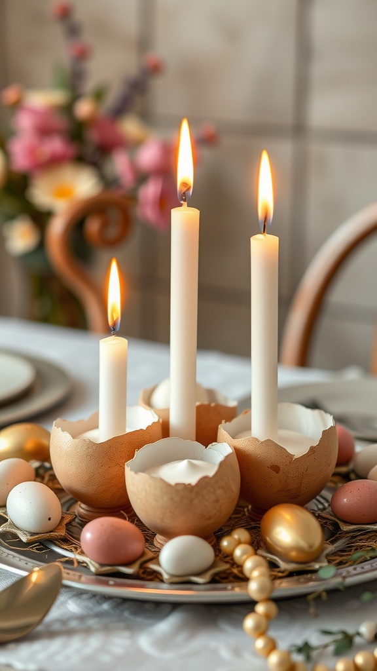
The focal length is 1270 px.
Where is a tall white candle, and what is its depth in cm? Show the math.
Pixel: (183, 299)
Opposite edges: (183, 438), (186, 121)
Span in the image = √((186 − 183)² + (438 − 121)²) = 317 px
Real span ≈ 25.4 cm
Depth = focal length × real span / span in the image = 1270 × 25.4 / 317 = 101.8 cm
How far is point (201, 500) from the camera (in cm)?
93.8
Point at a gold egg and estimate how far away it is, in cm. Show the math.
Pixel: (292, 533)
Opposite edges: (264, 514), (320, 552)
Span in the image = √((320 − 264)² + (552 − 514)²) = 68 px
Real span ≈ 5.0 cm
Depth = focal length × real span / span in the image = 1270 × 5.0 / 68 = 93.4 cm
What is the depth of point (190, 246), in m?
1.001
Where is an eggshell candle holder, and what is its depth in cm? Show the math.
Pixel: (279, 462)
Opposite edges: (241, 476), (335, 437)
Span in the image = √((335 − 241)² + (476 − 437)²) = 102 px
Real span ≈ 8.0 cm
Depth = focal length × real span / span in the image = 1270 × 8.0 / 102 = 99.6 cm
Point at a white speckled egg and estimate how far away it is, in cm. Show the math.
Pixel: (186, 555)
Opposite edges: (159, 559), (214, 553)
Span in the image = √((214 − 159)² + (559 − 553)²) = 55 px
Real span ≈ 4.0 cm
Depth = focal length × real span / span in the image = 1270 × 4.0 / 55 = 92.4 cm
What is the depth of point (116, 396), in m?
1.007
